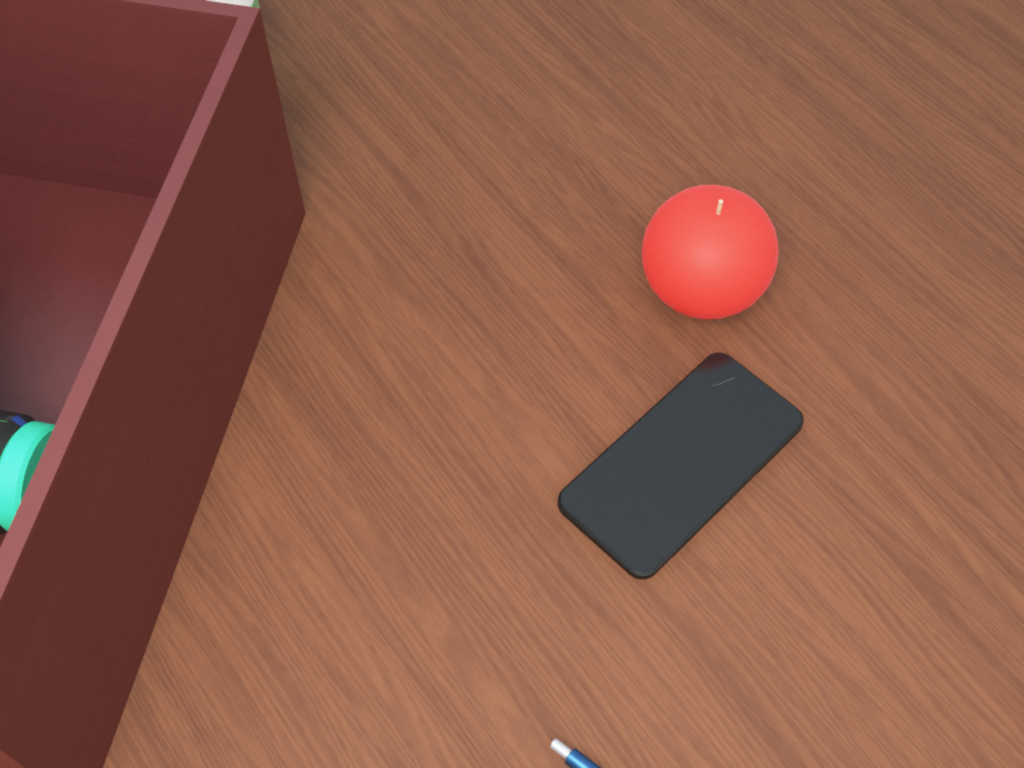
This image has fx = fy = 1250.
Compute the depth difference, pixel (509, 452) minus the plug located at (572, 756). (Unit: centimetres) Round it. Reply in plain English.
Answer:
Taking the plug located at (572, 756) as the reference, pixel (509, 452) is farther away by 10 centimetres.
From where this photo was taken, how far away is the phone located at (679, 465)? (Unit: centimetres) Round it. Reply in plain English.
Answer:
Looking through the camera, the phone located at (679, 465) is about 70 centimetres away.
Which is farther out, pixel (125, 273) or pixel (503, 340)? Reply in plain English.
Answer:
Between pixel (125, 273) and pixel (503, 340), the one lying at greater depth is pixel (503, 340).
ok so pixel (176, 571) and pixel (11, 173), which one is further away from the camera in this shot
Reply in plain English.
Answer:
Seen from the camera, of pixel (176, 571) and pixel (11, 173) the further one is pixel (11, 173).
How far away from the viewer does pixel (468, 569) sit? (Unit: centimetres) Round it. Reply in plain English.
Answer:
The camera is separated from pixel (468, 569) by 67 centimetres.
